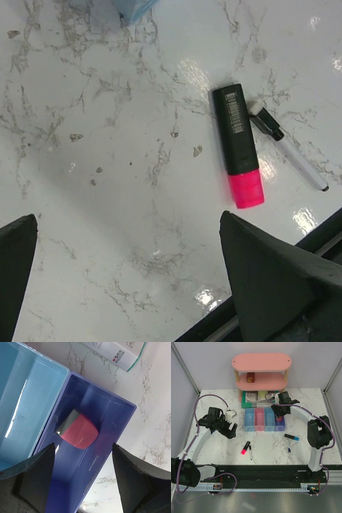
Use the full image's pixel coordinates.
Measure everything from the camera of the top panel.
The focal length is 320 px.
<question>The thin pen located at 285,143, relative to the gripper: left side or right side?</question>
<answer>I'm going with right.</answer>
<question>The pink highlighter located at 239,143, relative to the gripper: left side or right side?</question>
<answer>I'm going with right.</answer>
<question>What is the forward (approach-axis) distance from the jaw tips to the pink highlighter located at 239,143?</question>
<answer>Something like 112 millimetres.</answer>
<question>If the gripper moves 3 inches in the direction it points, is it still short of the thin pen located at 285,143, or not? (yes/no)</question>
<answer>Yes.</answer>
